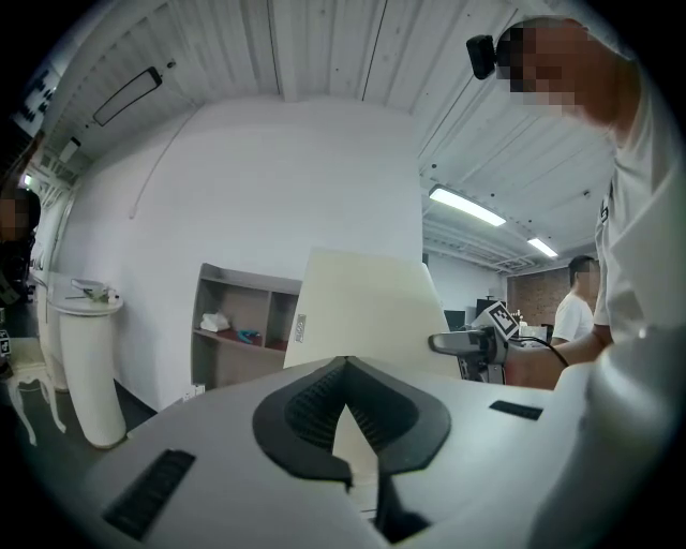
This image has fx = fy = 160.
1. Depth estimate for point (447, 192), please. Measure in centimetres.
136.0
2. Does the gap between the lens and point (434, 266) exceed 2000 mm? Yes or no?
Yes.
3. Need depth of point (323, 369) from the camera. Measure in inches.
3.7
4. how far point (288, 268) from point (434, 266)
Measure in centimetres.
370.8
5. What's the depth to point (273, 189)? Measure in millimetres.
743
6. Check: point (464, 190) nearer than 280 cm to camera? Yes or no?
Yes.
